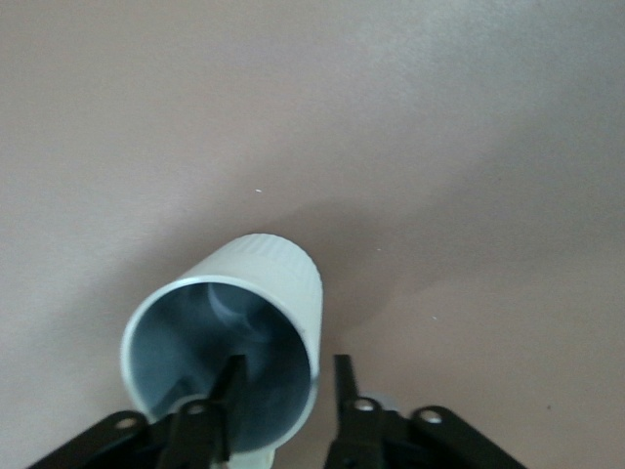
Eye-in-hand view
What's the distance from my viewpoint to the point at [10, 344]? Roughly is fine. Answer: 10 inches.
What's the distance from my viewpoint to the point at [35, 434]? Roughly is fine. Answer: 11 inches.
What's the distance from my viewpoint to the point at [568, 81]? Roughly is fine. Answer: 8 inches.
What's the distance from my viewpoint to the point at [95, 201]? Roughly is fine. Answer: 9 inches.
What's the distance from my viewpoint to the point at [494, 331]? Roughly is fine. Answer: 9 inches.
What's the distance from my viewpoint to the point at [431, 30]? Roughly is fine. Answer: 8 inches.
